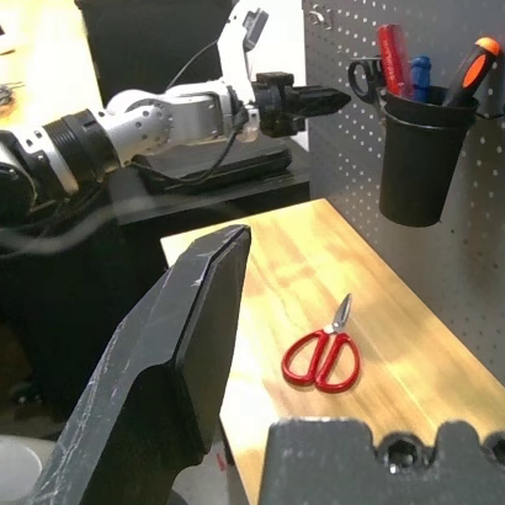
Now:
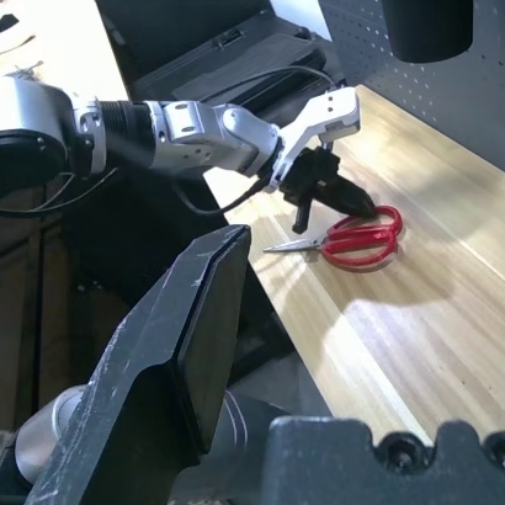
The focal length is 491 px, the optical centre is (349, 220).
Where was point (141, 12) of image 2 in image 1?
[127, 63]
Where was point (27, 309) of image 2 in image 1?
out of view
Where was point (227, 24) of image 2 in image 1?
hidden
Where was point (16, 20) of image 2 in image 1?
[2, 32]
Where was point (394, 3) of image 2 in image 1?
[394, 178]
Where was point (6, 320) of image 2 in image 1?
out of view
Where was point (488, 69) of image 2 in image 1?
[441, 231]
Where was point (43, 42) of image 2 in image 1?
[24, 63]
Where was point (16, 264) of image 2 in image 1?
out of view
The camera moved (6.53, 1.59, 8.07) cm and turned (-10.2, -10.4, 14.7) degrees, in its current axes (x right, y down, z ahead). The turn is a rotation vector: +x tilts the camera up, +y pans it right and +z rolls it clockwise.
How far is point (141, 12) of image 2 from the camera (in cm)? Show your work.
Match in image 1: (127, 63)
Lens distortion: small
With the camera's turn undone = (127, 63) rotated by (10.2, 10.4, -14.7) degrees = (174, 28)
Parallax in x = 174 - 141 = 33 px
Pixels from centre = 174 - 349 = -175 px
Depth = (focal length * move right - pixels from centre * move ahead) / parallax = (491 * 6.53 - (-175) * 8.07) / 33 = (3206.23 - (-1412.25)) / 33 = 4618.48 / 33 = 140.0 cm
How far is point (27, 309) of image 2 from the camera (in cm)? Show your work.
Match in image 1: out of view, so can't triangulate
Estimated depth ≈ 156.7 cm
